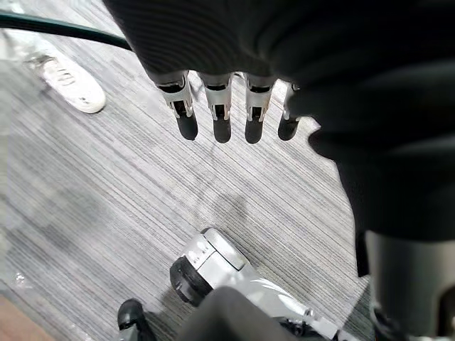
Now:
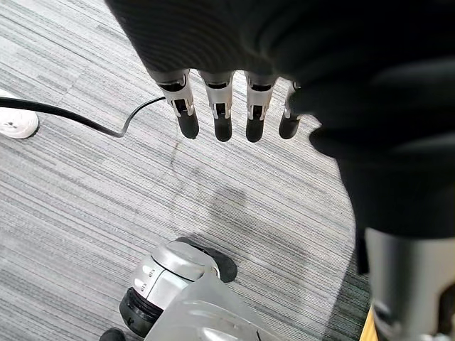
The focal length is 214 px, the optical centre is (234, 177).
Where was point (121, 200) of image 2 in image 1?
[162, 185]
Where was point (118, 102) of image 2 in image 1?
hidden
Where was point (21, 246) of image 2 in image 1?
[70, 207]
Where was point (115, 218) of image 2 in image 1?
[154, 200]
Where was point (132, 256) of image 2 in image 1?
[163, 237]
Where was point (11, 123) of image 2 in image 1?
[83, 99]
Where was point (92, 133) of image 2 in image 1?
[149, 120]
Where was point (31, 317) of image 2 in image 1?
[65, 273]
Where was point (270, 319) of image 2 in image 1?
hidden
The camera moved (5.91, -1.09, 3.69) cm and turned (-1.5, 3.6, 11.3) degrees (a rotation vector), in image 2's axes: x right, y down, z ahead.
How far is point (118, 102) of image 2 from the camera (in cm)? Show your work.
Match in image 1: hidden, so can't triangulate
Depth by eye ≈ 59.2 cm
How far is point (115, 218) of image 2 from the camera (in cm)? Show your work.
Match in image 1: (154, 200)
Lens distortion: small
With the camera's turn undone = (154, 200) rotated by (1.5, -3.6, -11.3) degrees = (144, 212)
Parallax in x = 144 - 115 = 29 px
Pixels from centre = 144 - 234 = -90 px
Depth = (focal length · move right - pixels from centre · move ahead) / parallax = (214 · 5.91 - (-90) · 3.69) / 29 = (1264.74 - (-332.1)) / 29 = 1596.84 / 29 = 55.1 cm
